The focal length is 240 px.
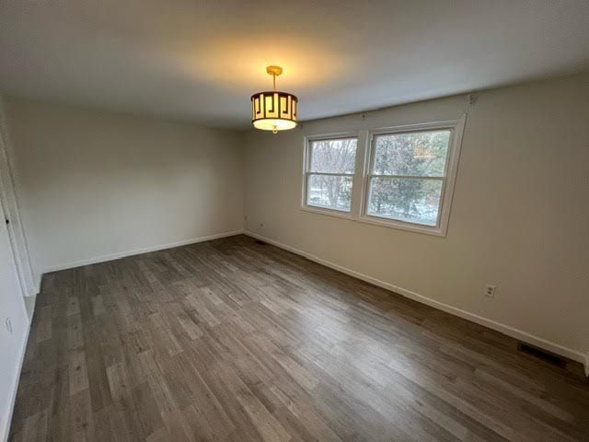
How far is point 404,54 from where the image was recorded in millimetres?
1633

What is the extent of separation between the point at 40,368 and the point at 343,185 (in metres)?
3.63

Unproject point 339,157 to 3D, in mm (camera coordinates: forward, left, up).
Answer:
(3619, -681, 976)

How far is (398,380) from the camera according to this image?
1.80 m

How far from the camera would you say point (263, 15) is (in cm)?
125

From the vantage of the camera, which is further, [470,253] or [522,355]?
[470,253]

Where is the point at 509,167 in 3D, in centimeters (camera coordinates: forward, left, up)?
(219, -199, 50)

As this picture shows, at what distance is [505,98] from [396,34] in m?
1.52

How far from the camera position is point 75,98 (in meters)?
2.91

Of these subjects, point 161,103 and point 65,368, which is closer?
point 65,368

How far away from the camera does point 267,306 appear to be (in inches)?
107

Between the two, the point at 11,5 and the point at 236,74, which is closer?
the point at 11,5

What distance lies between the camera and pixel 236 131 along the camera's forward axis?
5.09 m

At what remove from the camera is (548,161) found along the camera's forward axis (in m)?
2.01

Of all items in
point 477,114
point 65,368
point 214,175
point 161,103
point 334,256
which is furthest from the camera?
point 214,175

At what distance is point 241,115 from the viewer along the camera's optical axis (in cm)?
363

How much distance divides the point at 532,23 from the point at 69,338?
4.01 m

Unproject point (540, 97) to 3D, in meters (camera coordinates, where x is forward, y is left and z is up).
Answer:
(2.00, -2.07, 1.04)

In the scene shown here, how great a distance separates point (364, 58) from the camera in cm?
170

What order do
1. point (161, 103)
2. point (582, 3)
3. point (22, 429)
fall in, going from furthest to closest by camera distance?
point (161, 103) → point (22, 429) → point (582, 3)

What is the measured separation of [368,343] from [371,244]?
1.41 m

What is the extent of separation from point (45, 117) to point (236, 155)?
2909mm

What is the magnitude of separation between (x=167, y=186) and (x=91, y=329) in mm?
2718
